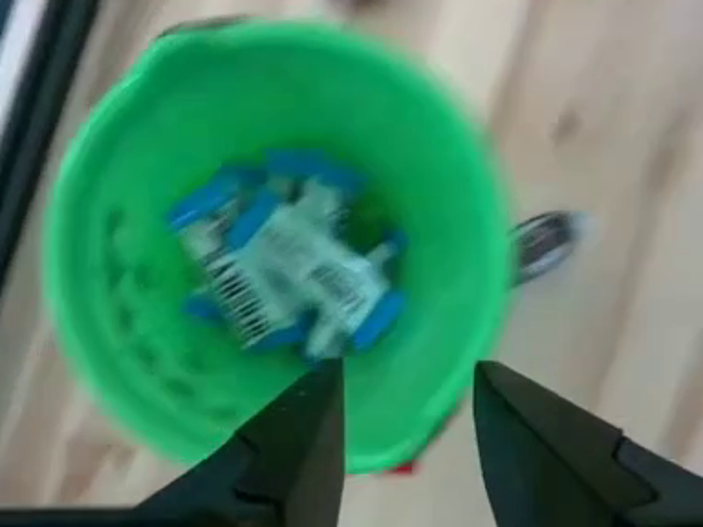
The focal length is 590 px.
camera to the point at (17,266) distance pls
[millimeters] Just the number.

328

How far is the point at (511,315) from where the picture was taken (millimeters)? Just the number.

358

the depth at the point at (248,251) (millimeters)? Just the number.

297

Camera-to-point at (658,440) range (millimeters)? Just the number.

369

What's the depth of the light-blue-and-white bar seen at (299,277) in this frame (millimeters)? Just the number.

297

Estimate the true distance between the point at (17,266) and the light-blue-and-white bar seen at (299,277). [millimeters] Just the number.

162

